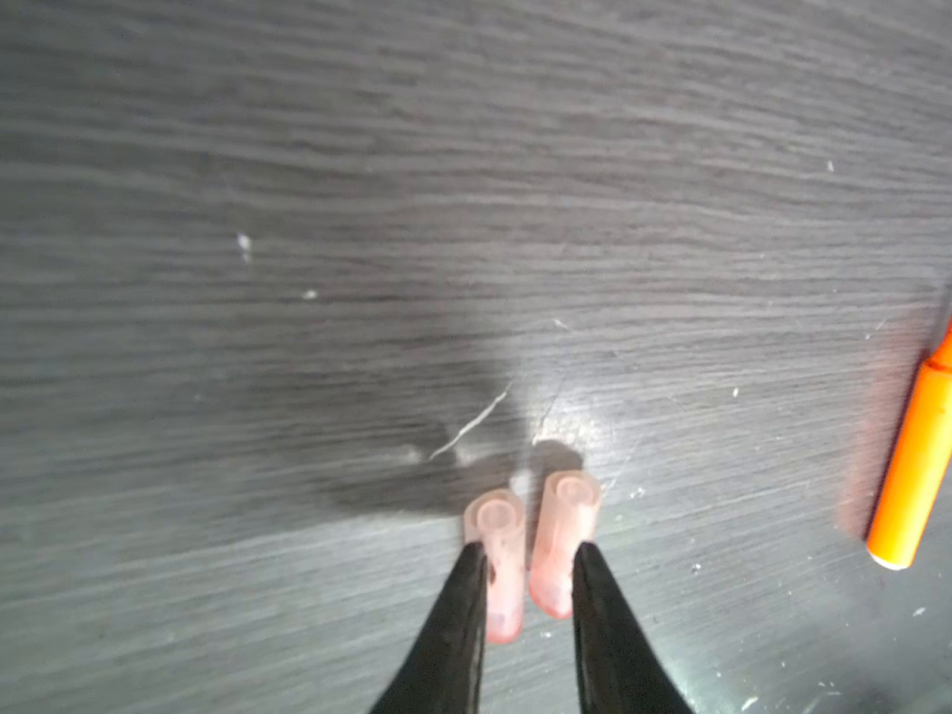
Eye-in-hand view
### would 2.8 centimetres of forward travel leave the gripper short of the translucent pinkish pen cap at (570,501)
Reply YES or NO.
NO

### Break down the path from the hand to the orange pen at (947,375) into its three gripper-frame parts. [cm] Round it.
Roughly 15 centimetres right, 1 centimetre up and 6 centimetres forward.

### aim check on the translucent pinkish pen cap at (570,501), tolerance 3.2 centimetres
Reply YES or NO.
YES

